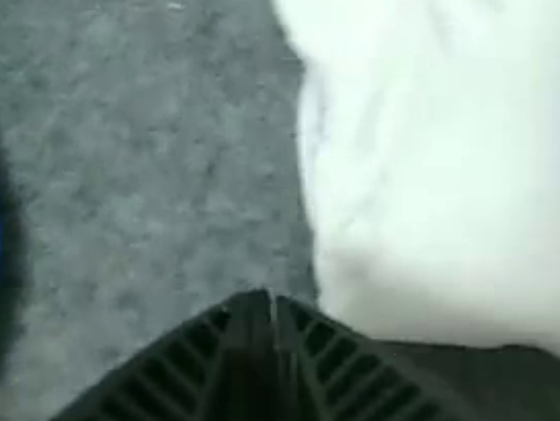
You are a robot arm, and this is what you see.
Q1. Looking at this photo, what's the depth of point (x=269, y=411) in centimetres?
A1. It's 12.3 centimeters away.

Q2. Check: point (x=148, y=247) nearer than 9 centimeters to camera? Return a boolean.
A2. false

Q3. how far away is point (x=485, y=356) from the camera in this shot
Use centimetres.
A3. I'd say 15.9 centimeters.

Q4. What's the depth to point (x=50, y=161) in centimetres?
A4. Somewhere near 18.3 centimeters.

